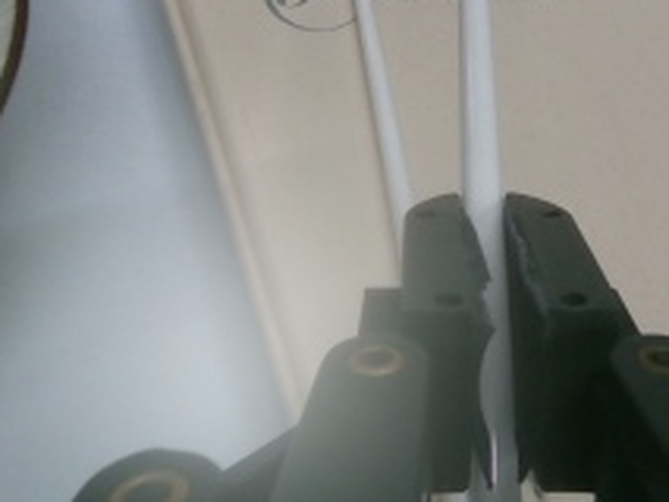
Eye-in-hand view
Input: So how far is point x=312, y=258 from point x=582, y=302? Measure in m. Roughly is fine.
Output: 0.09
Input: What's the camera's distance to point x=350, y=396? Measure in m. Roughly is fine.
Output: 0.07
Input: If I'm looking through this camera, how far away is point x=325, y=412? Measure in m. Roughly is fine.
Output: 0.07
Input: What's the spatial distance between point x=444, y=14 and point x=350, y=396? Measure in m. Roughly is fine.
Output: 0.16
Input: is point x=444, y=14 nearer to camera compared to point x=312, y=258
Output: No.
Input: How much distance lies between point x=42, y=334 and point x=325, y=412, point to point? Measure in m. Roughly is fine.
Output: 0.10
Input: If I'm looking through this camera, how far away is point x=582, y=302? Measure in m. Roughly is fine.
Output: 0.08
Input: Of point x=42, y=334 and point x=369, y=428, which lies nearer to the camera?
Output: point x=369, y=428
